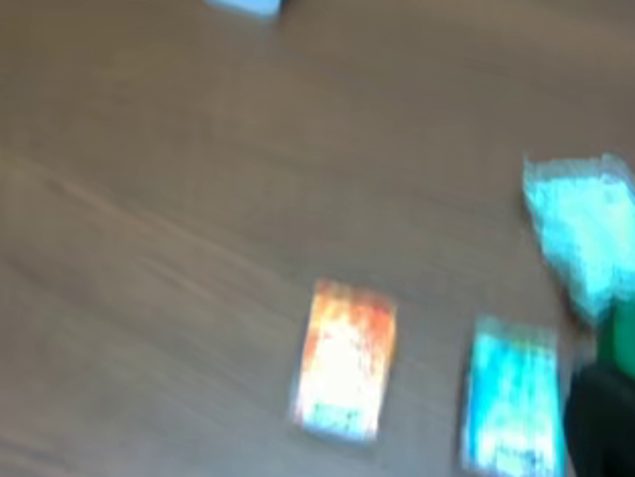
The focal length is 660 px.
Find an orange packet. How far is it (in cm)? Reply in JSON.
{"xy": [343, 374], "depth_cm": 37.7}
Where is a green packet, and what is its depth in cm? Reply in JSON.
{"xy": [514, 445], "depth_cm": 35.2}
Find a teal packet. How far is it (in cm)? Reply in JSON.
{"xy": [605, 242], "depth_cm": 43.0}
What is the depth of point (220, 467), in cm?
37.3
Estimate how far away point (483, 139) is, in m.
0.518
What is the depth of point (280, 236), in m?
0.467
